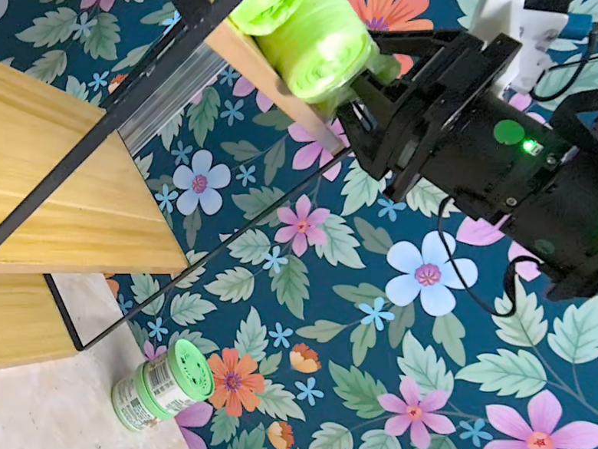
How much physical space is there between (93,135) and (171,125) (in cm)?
57.0

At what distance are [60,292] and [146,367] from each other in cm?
14.5

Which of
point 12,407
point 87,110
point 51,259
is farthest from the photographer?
point 87,110

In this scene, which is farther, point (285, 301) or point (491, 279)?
point (285, 301)

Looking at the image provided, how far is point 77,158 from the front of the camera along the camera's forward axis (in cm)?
23.9

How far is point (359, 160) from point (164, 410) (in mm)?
342

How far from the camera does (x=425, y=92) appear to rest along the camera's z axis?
0.341m

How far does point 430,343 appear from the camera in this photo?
694mm

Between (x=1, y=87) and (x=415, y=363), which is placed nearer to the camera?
(x=1, y=87)

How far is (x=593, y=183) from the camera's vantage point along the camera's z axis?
33.4 centimetres

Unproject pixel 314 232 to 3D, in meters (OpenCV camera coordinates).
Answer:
(0.012, 0.011, 0.733)

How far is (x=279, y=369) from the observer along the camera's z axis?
2.390 ft

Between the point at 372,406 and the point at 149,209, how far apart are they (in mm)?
377

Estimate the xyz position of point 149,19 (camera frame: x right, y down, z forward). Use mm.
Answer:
(-182, -237, 638)

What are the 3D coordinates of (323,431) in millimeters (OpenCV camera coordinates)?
(28, 254, 710)

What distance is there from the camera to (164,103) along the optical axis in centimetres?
75.9

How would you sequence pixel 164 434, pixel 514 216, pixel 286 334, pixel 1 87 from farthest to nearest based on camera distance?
pixel 286 334 → pixel 164 434 → pixel 1 87 → pixel 514 216

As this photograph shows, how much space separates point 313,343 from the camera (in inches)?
28.42

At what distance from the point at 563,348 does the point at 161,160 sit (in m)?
0.525

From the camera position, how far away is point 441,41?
0.354 metres

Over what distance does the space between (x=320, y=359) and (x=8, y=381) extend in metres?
0.412

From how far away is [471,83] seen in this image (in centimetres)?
34.5

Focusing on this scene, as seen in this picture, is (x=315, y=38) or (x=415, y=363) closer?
(x=315, y=38)
